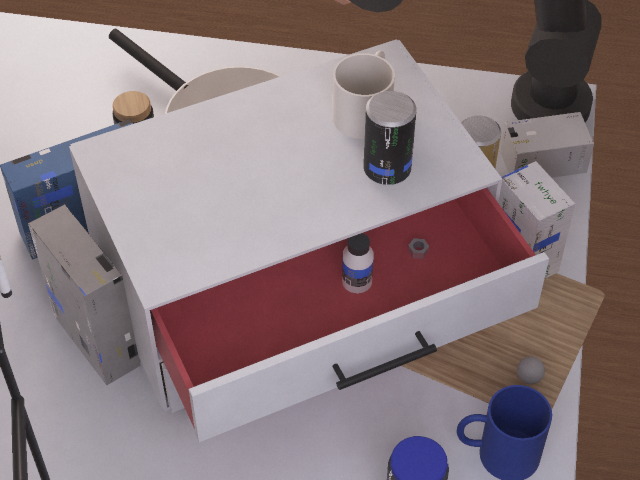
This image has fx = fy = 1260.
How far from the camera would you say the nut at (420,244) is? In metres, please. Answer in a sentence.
In camera coordinates, the nut at (420,244) has a depth of 1.79 m.

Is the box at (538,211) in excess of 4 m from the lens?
no

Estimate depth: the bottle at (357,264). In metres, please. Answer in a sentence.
The depth at the bottle at (357,264) is 1.70 m.

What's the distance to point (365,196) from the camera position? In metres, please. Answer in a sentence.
Measured from the camera, point (365,196) is 1.70 m away.

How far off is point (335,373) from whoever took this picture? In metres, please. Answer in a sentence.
Point (335,373) sits 1.62 m from the camera.

